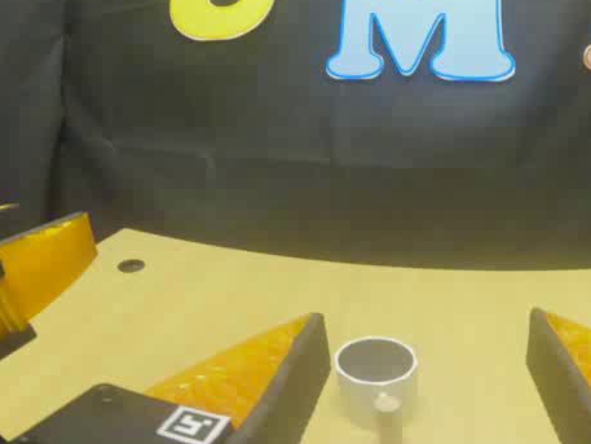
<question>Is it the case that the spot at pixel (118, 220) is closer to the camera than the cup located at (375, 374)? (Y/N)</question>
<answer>N</answer>
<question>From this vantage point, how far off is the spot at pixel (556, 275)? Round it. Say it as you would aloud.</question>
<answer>fifty-nine centimetres</answer>
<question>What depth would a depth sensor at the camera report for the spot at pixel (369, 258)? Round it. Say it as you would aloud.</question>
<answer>eighty-five centimetres</answer>
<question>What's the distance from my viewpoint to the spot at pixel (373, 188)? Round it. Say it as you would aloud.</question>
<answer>seventy-nine centimetres</answer>
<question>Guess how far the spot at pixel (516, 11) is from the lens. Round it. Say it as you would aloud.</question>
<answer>fifty-seven centimetres</answer>
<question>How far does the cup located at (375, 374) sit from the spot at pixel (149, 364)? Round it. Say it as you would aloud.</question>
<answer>twenty-nine centimetres</answer>
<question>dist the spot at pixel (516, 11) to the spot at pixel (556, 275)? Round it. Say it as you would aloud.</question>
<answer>fifty-four centimetres</answer>
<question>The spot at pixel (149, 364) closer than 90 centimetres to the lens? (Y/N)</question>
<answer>Y</answer>
